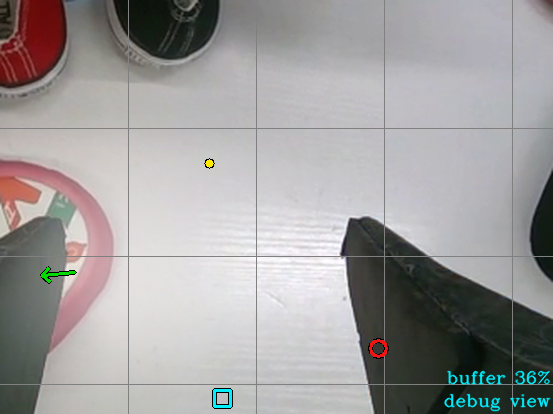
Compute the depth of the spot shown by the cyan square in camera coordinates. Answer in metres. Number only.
0.371

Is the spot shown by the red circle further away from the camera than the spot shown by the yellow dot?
no

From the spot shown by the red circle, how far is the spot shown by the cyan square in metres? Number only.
0.268

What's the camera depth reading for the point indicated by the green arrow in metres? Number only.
0.130

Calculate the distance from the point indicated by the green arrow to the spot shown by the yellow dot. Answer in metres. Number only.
0.263

